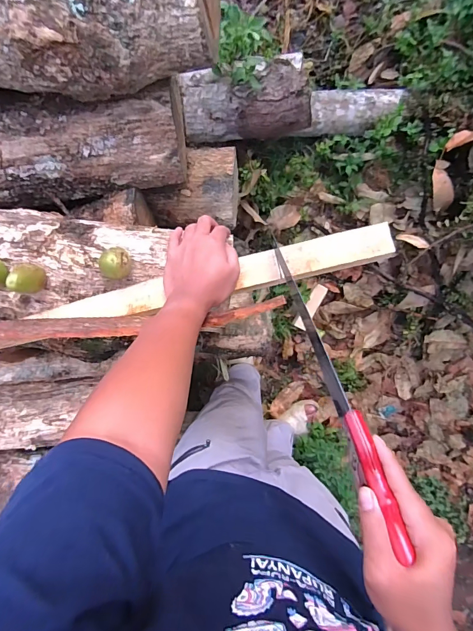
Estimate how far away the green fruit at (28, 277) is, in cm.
52.8
